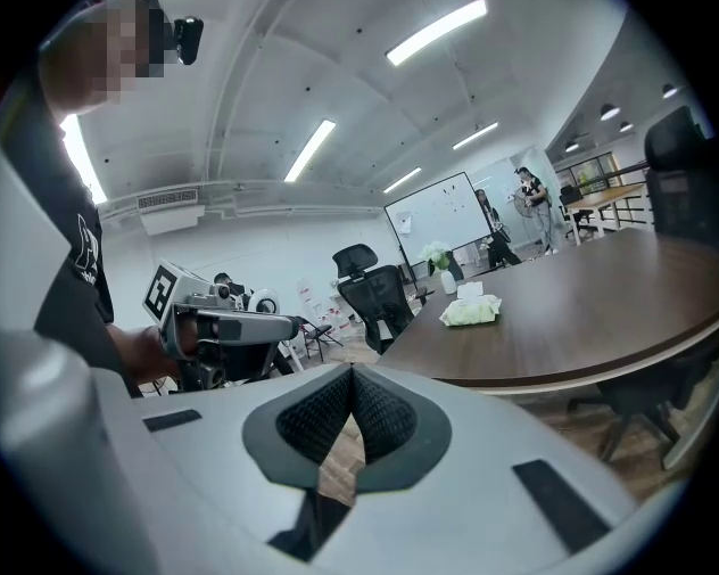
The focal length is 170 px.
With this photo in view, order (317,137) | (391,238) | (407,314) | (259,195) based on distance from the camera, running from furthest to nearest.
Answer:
1. (391,238)
2. (259,195)
3. (317,137)
4. (407,314)

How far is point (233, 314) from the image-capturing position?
0.144 m

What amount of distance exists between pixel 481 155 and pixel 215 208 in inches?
253.72

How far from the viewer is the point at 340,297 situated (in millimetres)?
3950

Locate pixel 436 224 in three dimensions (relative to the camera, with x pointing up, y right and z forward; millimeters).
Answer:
(820, 1016, 2074)

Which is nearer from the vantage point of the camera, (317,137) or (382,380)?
(382,380)

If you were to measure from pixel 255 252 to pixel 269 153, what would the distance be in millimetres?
1907

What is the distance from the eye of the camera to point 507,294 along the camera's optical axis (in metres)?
0.533

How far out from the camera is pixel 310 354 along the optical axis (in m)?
2.864

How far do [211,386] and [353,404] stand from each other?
17.1 cm

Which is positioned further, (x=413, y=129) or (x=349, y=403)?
(x=413, y=129)

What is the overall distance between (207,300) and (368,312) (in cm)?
126.3

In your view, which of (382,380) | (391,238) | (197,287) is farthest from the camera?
(391,238)

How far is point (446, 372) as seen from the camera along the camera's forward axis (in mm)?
355

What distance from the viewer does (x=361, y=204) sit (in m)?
4.910

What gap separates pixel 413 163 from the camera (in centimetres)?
429.8

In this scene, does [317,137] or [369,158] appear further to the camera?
[369,158]

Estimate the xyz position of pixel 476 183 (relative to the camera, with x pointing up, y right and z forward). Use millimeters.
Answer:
(2881, 3302, 3827)

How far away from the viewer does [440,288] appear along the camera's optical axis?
101.2 centimetres

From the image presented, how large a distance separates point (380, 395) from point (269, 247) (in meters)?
3.755

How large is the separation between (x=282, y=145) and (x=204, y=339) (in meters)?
3.625

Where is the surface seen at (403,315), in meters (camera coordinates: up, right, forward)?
(-0.217, 0.333, 1.275)

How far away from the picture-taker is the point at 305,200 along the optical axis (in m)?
3.653
